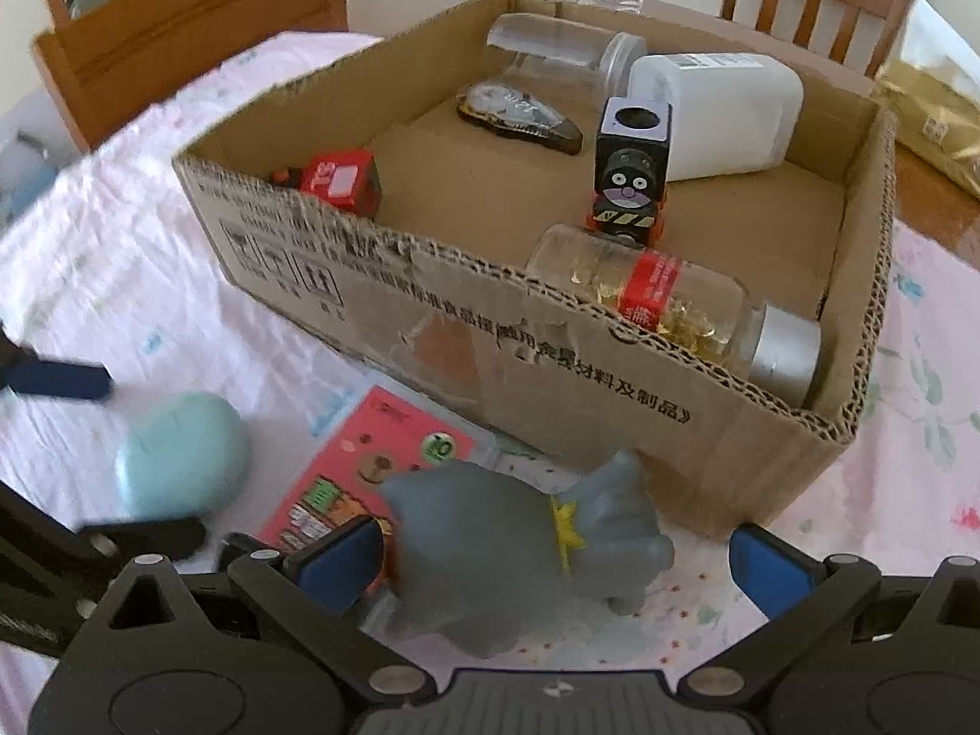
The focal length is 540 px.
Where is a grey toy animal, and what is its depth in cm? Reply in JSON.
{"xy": [520, 540], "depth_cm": 13.1}
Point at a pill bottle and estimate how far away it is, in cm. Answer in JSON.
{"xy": [678, 299], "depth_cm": 14.9}
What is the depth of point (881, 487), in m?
0.182
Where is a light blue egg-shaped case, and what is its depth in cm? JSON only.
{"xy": [181, 451], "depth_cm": 15.5}
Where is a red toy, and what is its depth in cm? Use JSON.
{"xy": [339, 180], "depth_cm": 20.0}
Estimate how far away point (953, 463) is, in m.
0.189
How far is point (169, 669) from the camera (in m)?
0.048
